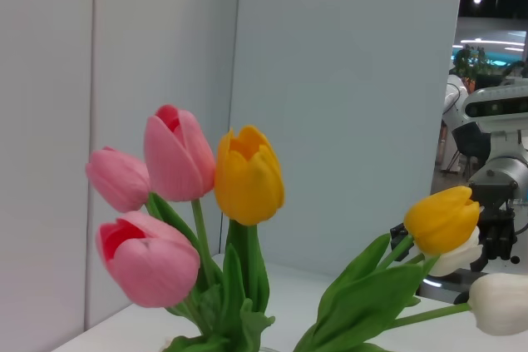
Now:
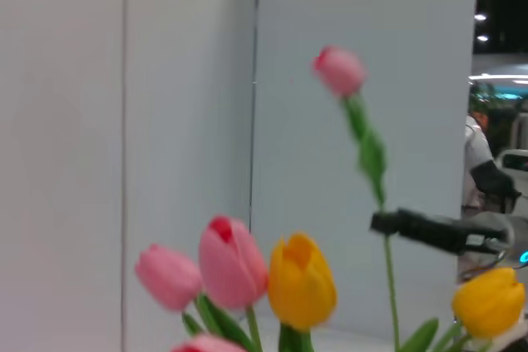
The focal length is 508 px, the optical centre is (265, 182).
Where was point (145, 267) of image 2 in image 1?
[95, 166]
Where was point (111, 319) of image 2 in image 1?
[75, 241]
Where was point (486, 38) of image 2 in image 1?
[480, 0]
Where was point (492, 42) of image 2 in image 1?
[486, 4]
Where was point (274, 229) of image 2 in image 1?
hidden
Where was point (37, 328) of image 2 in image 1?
out of view
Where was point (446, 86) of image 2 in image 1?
[432, 31]
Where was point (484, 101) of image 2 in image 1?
[473, 66]
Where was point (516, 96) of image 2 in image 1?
[505, 63]
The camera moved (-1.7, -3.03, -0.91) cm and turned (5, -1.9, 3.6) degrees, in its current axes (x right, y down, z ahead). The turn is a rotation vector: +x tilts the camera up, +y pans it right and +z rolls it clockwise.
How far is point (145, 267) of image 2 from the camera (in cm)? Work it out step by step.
Match in image 1: (95, 166)
Lens distortion: small
Without the rotation = (95, 166) rotated by (-5, 1.9, -3.6) degrees = (114, 220)
Parallax in y = 220 - 267 = -47 px
Pixels from centre = 220 - 182 = 38 px
Depth = (focal length * move down - pixels from centre * move ahead) / parallax = (508 * (-3.03) - 38 * (-0.91)) / (-47) = (-1539.24 - (-34.58)) / (-47) = -1504.66 / (-47) = 32.0 cm
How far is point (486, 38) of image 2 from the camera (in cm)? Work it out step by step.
Match in image 1: (480, 0)
Lens distortion: small
Without the rotation = (480, 0) rotated by (-5, 1.9, -3.6) degrees = (483, 33)
Parallax in y = 33 - 38 = -5 px, too small to triangulate
Estimated depth: about 464.2 cm
